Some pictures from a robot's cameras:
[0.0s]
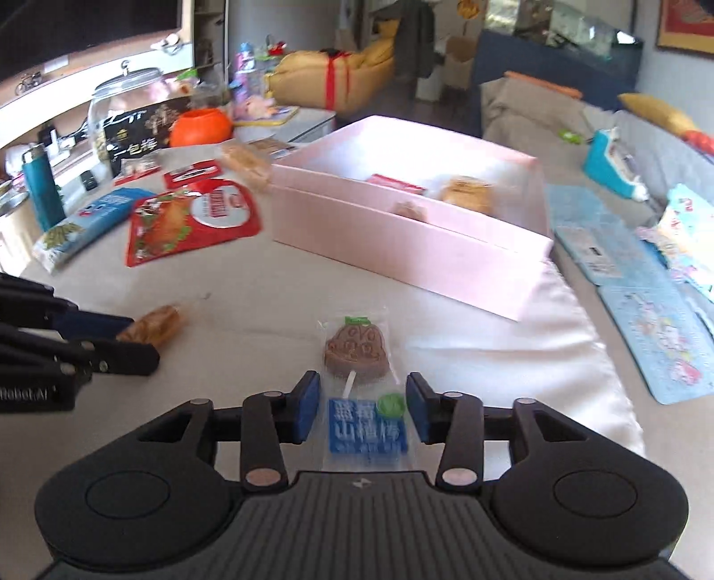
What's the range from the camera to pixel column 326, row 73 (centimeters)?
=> 147.2
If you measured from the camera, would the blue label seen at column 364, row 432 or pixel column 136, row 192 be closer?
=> blue label seen at column 364, row 432
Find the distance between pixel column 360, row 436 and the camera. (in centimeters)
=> 14.4
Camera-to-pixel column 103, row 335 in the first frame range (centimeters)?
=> 14.7
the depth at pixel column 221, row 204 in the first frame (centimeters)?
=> 27.1
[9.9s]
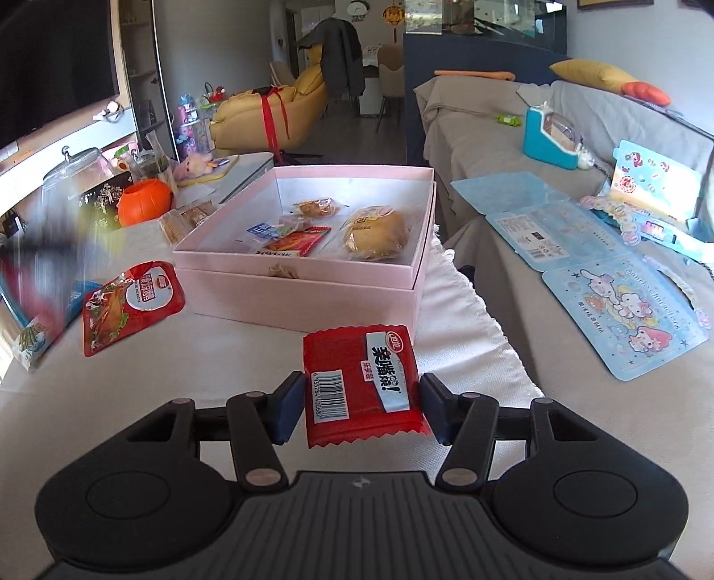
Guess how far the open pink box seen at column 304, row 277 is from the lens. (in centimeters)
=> 21.9
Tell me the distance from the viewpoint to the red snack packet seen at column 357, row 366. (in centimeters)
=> 12.6
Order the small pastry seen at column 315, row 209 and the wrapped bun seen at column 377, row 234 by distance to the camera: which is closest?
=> wrapped bun
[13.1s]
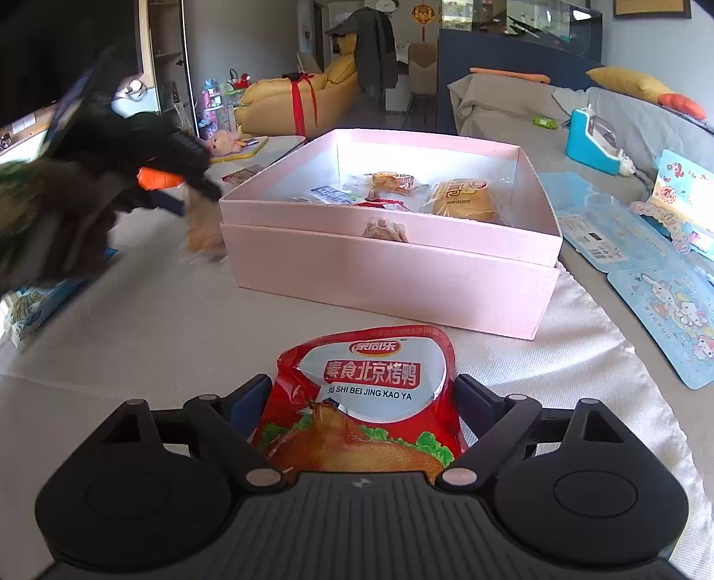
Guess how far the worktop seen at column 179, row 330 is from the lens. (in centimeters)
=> 19.3
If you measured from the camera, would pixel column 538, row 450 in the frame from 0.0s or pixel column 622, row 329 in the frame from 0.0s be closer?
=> pixel column 538, row 450 in the frame from 0.0s
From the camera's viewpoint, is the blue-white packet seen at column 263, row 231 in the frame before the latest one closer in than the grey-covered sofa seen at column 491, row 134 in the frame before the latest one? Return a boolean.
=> True
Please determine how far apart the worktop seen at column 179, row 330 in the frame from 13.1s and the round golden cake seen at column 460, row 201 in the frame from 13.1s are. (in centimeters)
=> 22.8
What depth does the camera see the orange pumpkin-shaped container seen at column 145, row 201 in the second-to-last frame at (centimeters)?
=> 60.6
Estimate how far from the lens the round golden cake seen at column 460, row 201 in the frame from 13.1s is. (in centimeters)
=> 24.9
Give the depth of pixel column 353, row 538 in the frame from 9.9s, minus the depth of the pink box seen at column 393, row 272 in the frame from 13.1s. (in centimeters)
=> -13.5
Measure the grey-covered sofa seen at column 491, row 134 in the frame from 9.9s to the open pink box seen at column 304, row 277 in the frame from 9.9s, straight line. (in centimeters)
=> 114.1
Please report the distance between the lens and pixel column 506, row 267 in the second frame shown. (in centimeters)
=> 46.2
